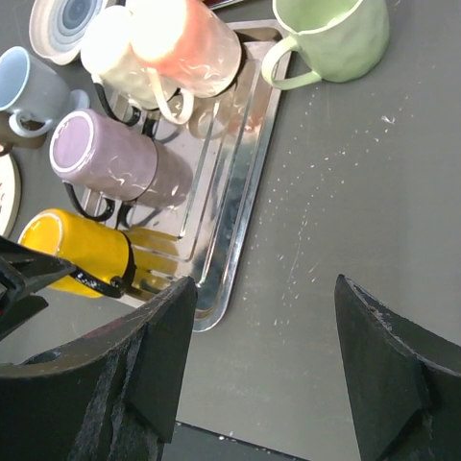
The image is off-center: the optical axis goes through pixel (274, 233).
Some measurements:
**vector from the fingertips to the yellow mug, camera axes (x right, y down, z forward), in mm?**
-193, -5, 261

